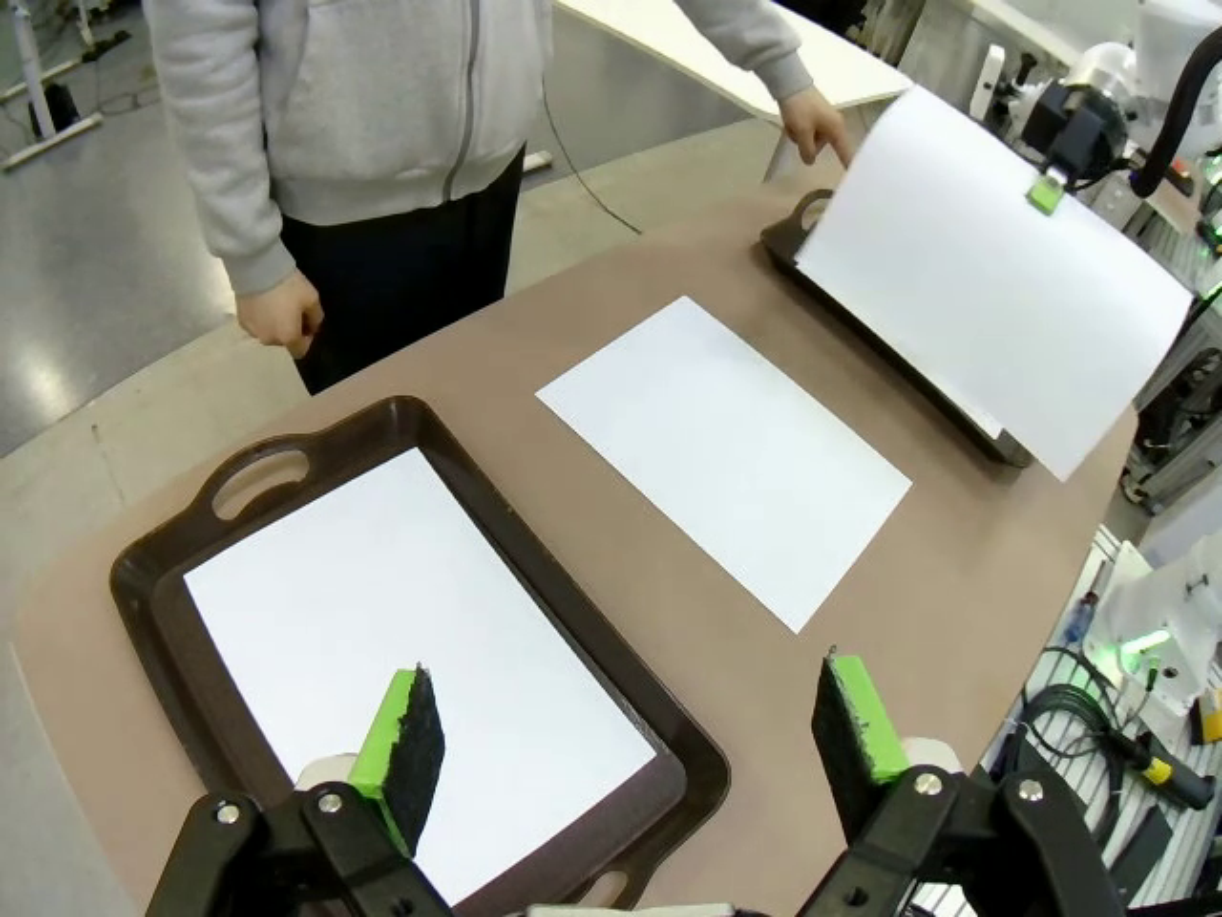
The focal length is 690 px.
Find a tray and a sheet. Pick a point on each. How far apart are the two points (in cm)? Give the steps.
Tray: at (625, 835), depth: about 40.8 cm
Sheet: at (707, 428), depth: about 60.5 cm
Offset in the image plane: about 28.6 cm
Depth offset = 60.5 - 40.8 = 19.7 cm
Distance = sqrt(offset in the image plane^2 + depth offset^2) = sqrt(28.6^2 + 19.7^2) = 34.7 cm
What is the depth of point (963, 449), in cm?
65.2
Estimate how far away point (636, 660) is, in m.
0.45
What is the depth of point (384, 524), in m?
0.49
